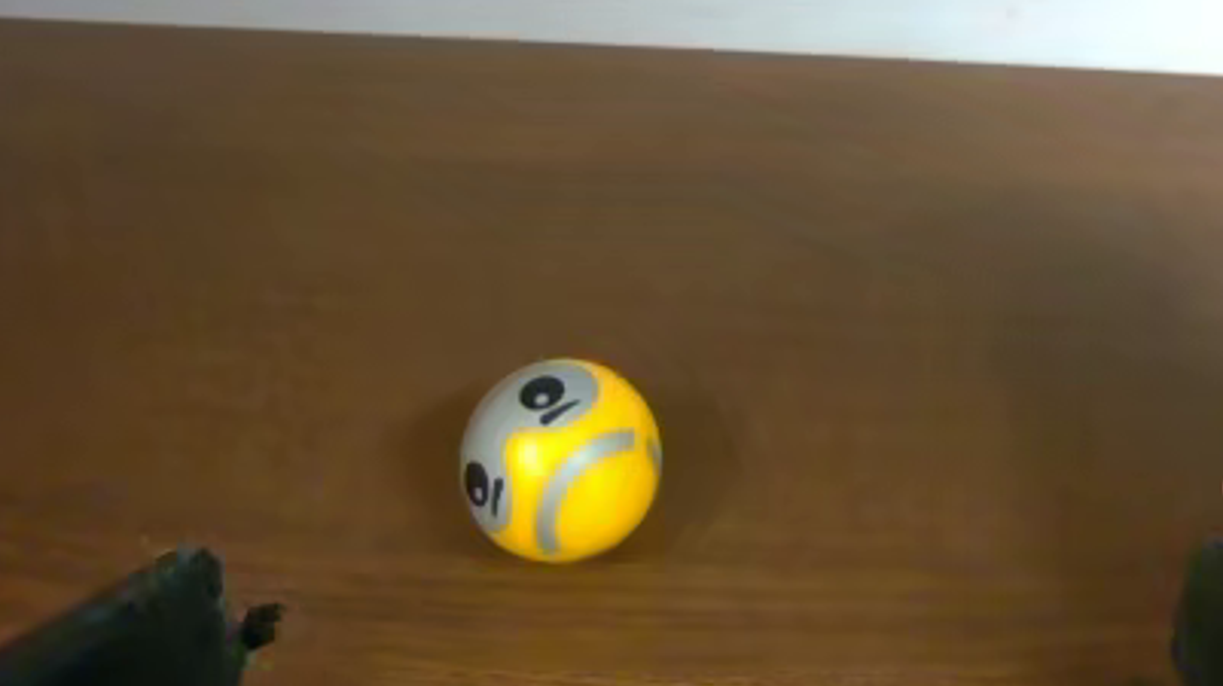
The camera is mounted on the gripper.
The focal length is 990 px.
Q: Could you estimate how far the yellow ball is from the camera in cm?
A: 27.3
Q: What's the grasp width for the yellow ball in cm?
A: 5.7
